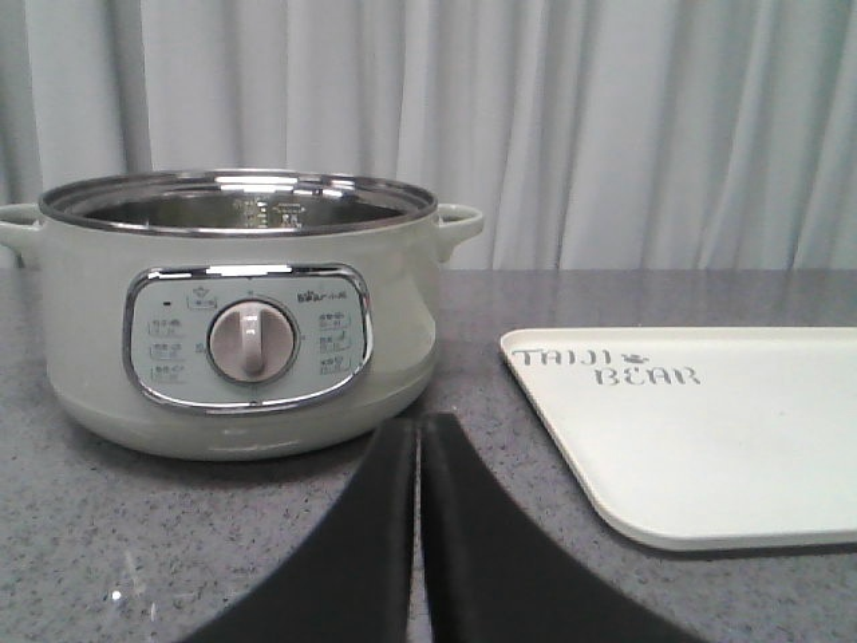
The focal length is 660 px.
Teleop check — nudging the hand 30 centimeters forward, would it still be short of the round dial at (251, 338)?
Nope
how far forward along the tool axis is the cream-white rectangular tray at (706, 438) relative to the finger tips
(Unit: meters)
0.24 meters
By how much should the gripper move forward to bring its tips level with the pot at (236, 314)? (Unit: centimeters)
19 centimeters
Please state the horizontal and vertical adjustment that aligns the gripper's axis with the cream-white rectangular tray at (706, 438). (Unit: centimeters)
18 centimeters to the right / 16 centimeters down
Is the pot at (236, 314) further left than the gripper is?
Yep
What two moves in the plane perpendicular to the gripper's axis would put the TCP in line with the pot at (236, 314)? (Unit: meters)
0.08 meters to the left / 0.05 meters down
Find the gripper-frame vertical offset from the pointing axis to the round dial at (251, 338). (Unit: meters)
0.06 meters down
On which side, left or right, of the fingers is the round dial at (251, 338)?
Left
